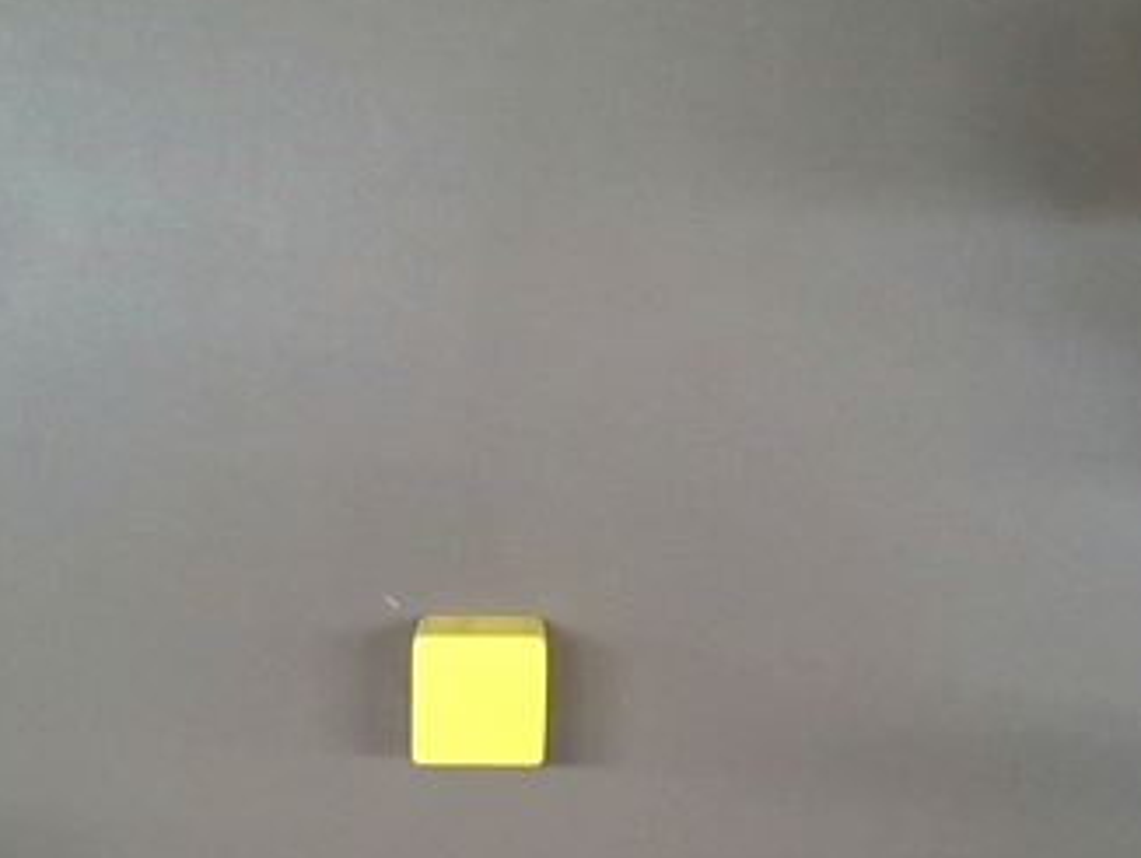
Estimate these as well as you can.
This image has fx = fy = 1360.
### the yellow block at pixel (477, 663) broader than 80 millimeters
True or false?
false

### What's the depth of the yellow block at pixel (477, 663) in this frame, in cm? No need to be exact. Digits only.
50

